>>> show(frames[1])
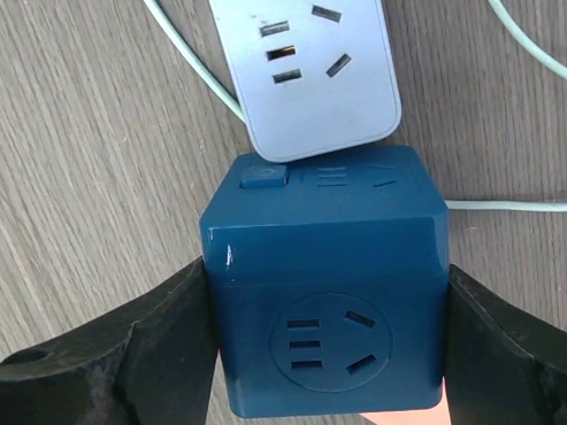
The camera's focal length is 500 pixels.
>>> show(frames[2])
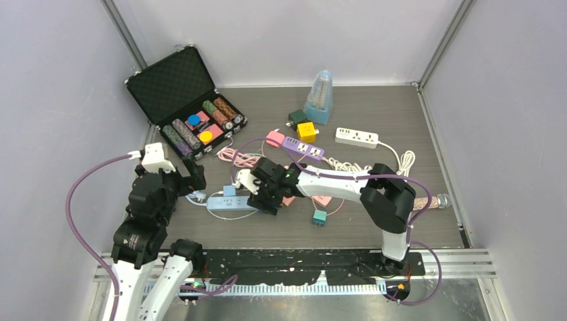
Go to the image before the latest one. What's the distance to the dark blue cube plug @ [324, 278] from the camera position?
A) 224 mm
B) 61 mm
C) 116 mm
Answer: C
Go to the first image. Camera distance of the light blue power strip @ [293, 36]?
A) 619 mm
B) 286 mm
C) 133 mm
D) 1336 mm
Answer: C
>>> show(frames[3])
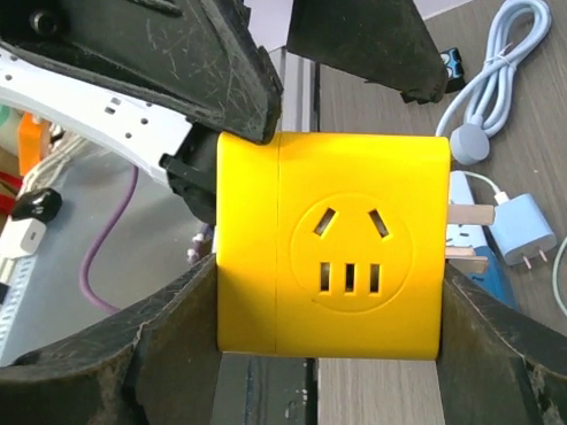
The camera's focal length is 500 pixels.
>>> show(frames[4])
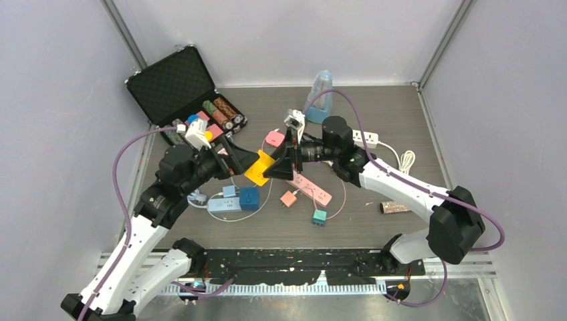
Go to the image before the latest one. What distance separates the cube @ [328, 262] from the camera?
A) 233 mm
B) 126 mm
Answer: B
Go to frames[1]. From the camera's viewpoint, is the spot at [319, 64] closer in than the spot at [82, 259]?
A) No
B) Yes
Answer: B
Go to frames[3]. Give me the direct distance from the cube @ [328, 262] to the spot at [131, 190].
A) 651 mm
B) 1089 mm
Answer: A
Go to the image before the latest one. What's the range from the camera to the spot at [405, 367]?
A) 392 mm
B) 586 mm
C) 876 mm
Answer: A
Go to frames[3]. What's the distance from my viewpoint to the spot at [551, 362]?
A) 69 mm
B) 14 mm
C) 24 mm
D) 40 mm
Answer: A
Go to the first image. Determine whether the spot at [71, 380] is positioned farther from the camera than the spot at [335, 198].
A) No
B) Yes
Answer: A
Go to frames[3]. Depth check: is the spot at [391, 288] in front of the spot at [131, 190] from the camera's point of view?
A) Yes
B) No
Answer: A
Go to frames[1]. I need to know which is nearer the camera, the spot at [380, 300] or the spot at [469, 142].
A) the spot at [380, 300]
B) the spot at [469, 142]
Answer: A
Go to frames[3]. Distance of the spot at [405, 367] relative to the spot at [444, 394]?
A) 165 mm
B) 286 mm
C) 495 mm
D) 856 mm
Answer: B
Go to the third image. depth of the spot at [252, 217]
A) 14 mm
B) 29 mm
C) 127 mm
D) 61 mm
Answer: C
